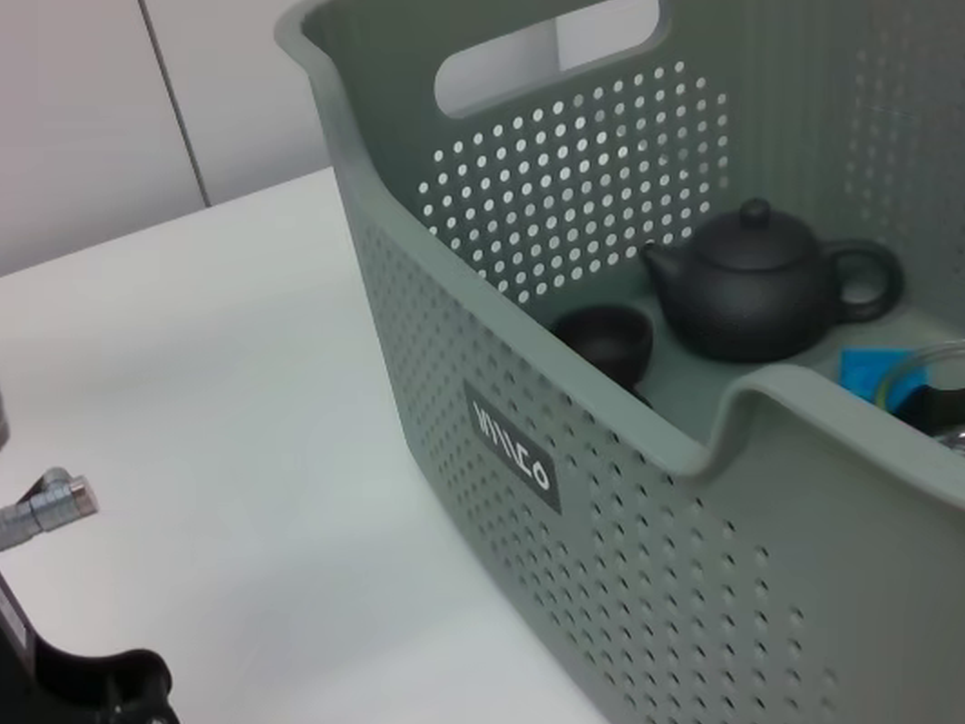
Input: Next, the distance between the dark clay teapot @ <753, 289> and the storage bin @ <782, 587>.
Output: 28.0 cm
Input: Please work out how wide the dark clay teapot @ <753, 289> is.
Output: 9.2 cm
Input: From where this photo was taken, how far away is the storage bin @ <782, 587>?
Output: 23.2 cm
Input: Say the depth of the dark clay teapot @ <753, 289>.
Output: 48.8 cm
